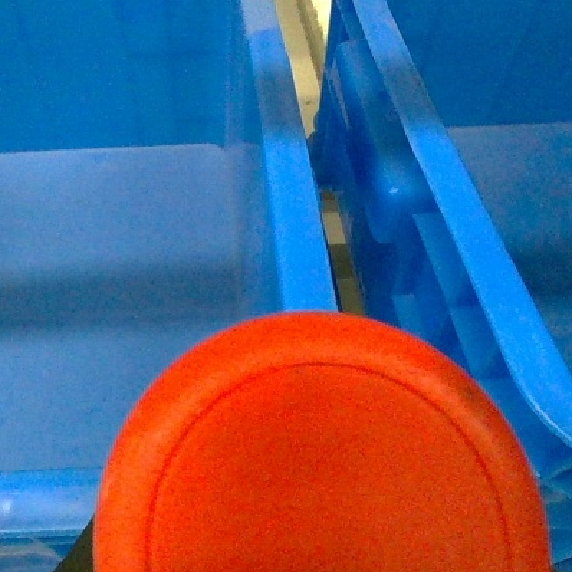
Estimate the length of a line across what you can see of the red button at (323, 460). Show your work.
Real size ≈ 5.1 cm
Endpoints: (108, 460), (528, 460)
Size in the image = 528 − 108 = 420 px
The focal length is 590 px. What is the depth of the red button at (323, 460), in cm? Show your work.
Depth = focal length × real size ÷ size in the image = 590 × 5.1 ÷ 420 = 7.2 cm
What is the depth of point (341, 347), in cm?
7.1
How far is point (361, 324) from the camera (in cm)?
7.3
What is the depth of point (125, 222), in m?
0.396
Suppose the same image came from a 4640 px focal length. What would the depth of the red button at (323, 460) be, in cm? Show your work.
Depth = focal length × real size ÷ size in the image = 4640 × 5.1 ÷ 420 = 56.3 cm
